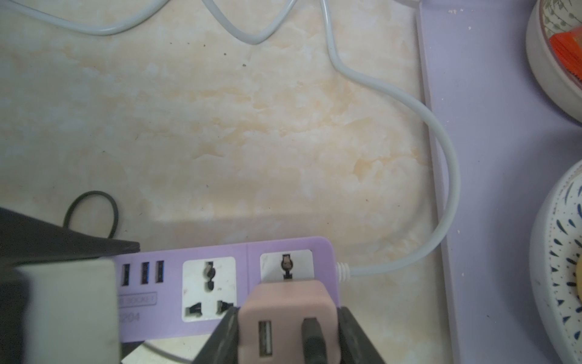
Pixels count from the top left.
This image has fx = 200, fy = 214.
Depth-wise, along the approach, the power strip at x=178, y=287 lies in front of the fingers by 0.019 m.
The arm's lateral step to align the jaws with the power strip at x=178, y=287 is 0.065 m to the left.
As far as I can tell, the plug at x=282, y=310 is 0.080 m from the camera.
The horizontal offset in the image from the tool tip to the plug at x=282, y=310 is 0.003 m to the left.
